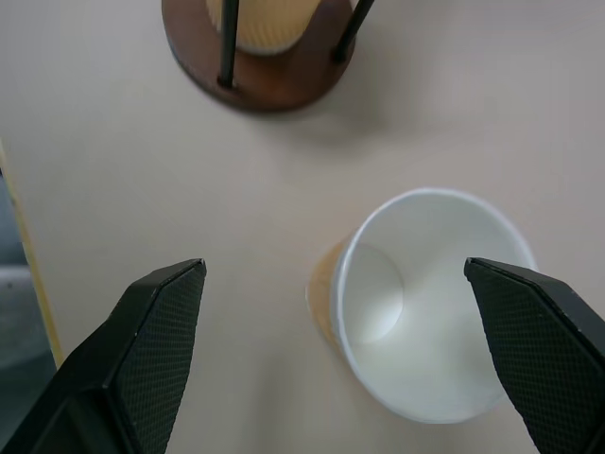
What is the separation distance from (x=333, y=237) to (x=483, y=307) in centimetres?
11.3

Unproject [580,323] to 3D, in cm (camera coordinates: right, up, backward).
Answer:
(5.0, -1.7, -6.5)

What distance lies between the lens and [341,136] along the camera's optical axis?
21.2 cm

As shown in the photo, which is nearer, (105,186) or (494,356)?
(494,356)

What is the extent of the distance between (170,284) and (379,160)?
16.4 centimetres

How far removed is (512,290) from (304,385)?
133mm

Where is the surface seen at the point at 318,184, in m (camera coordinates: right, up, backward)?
(0.012, 0.023, -0.206)

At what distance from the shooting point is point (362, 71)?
0.719 feet

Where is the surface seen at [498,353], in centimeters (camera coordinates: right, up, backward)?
(4.7, -3.0, -8.6)

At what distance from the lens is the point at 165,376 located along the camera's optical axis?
7.2 centimetres

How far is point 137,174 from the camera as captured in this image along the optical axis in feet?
0.612

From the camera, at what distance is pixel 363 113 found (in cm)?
21.6

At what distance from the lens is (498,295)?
8.7 cm

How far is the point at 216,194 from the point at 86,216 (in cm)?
6.3

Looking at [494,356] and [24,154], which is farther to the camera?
[24,154]

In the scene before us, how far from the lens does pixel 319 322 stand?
0.194 m

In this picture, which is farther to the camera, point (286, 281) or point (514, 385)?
point (286, 281)

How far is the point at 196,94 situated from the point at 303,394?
167mm

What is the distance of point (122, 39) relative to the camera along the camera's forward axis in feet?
0.636

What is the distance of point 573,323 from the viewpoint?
0.065 m

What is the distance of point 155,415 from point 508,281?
7.8cm
